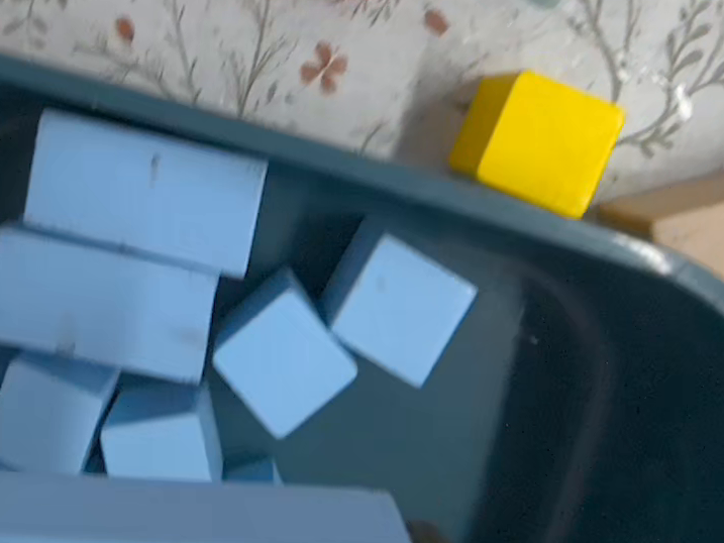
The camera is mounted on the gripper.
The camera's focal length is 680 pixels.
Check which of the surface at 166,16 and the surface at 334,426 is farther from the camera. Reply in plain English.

Out of the surface at 166,16 and the surface at 334,426, the one further from the camera is the surface at 334,426.

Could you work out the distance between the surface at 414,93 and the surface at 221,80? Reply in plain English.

The actual distance between the surface at 414,93 and the surface at 221,80 is close to 58 mm.

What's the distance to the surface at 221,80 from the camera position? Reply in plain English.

The surface at 221,80 lies at roughly 199 mm from the camera.

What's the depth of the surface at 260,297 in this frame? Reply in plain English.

The estimated depth of the surface at 260,297 from the camera is 206 mm.

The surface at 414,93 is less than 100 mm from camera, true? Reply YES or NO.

NO

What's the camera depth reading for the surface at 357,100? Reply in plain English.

Along the camera's viewing axis, the surface at 357,100 is 205 mm out.

